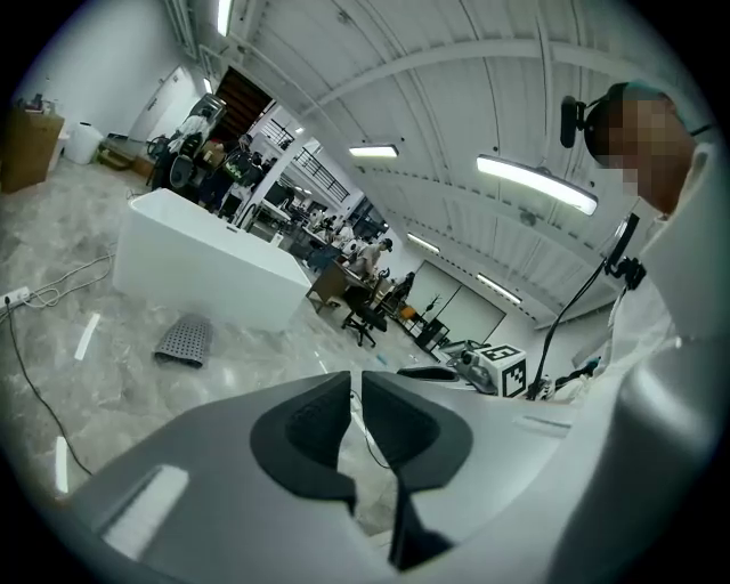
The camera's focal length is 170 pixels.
At what distance from the camera does pixel (288, 301) appear?
=> about 1.41m
At what distance from the camera does pixel (268, 288) appear?
=> about 1.23m
At what distance from the camera does pixel (468, 292) appear?
=> about 4.17m
